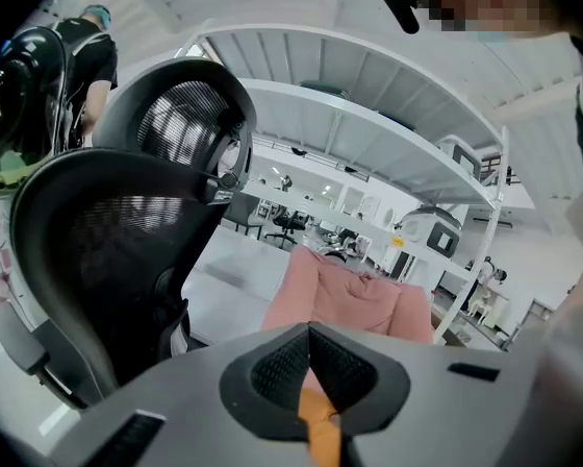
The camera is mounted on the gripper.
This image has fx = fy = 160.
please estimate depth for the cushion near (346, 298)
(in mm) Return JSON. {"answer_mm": 504}
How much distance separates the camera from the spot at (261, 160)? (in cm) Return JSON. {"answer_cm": 529.9}
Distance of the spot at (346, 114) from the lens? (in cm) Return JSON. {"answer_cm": 49.8}
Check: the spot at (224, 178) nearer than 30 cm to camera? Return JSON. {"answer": true}
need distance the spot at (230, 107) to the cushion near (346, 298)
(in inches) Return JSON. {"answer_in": 23.4}
